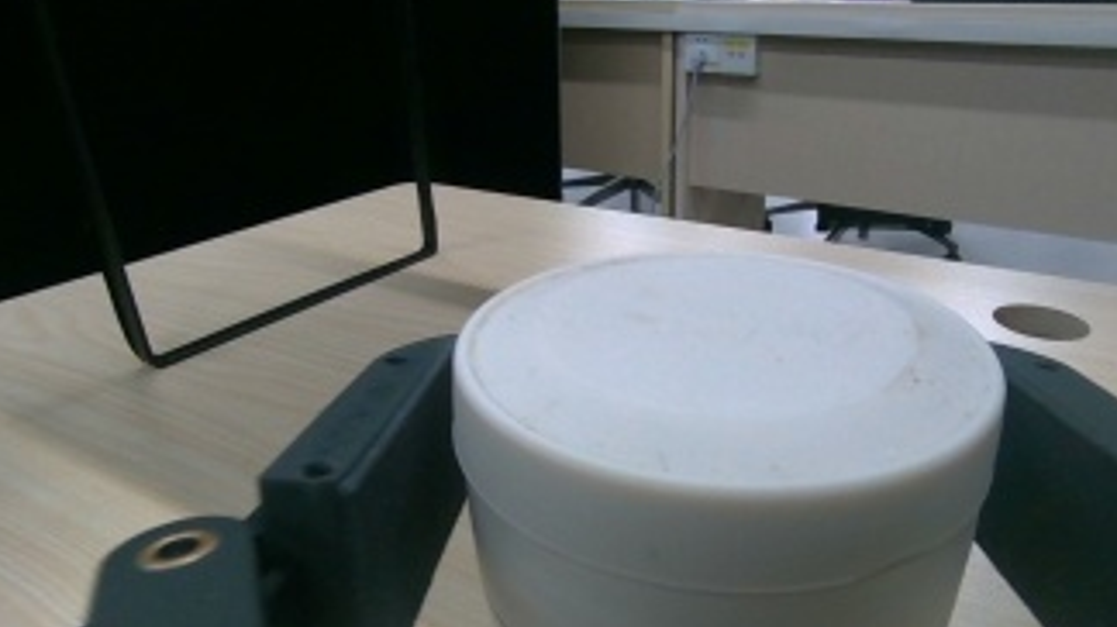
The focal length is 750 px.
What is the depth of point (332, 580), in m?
0.07
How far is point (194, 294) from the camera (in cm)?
37.1
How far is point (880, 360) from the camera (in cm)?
8.0
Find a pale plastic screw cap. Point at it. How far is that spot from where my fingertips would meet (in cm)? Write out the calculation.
Where the fingertips would meet: pixel (700, 379), depth ≈ 11.2 cm
Pale plastic screw cap: pixel (729, 439), depth ≈ 6.7 cm
Ahead = object depth − fingertip depth = 6.7 − 11.2 = -4.5 cm
Right of the fingertips ≈ -0.1 cm
Down from the fingertips ≈ 0.3 cm
Straight-line distance = √(ahead² + right² + down²) = √((-4.5)² + (-0.1)² + 0.3²) = 4.5 cm
